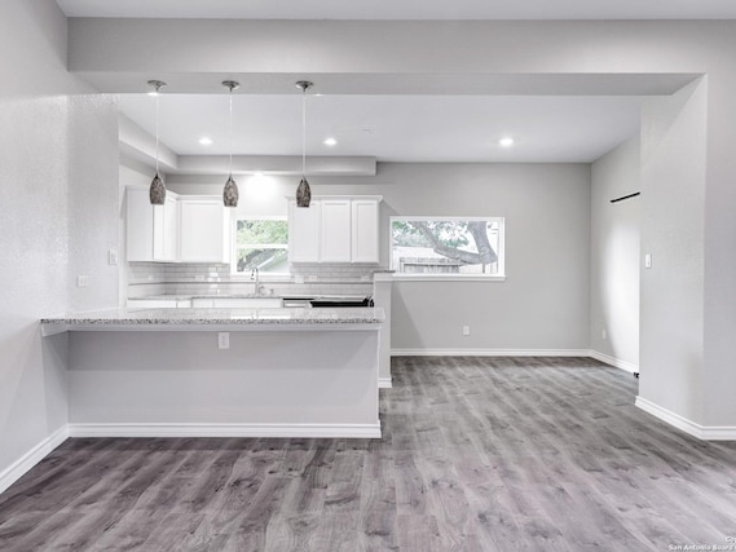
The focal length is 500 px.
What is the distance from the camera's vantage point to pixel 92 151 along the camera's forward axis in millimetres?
3547

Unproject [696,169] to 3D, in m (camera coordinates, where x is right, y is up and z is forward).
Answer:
(2.27, 0.73, 3.48)

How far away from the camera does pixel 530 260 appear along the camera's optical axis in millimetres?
7001

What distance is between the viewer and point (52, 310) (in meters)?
3.11

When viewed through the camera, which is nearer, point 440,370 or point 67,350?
point 67,350

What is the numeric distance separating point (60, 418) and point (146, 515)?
4.60ft

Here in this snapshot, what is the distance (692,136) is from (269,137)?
13.6 feet

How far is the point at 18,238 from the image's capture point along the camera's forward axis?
2.73m

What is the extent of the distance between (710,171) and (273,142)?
4410 millimetres

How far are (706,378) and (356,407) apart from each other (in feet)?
7.79

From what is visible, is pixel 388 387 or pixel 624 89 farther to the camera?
pixel 388 387

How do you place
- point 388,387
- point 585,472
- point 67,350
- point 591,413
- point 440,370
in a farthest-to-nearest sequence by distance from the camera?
point 440,370 → point 388,387 → point 591,413 → point 67,350 → point 585,472

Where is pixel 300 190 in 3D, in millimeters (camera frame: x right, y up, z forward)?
(-448, 568, 3346)

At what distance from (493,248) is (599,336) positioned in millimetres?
1824

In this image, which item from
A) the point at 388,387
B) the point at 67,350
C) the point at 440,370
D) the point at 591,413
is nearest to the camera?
the point at 67,350

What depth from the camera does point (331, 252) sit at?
660 cm

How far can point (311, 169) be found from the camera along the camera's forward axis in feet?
21.9

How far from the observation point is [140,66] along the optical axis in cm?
328

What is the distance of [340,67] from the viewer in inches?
130

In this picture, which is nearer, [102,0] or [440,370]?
[102,0]

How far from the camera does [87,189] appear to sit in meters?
3.48

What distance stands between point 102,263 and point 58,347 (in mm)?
692

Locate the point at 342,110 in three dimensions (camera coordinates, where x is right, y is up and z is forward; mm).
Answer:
(-250, 1596, 4851)
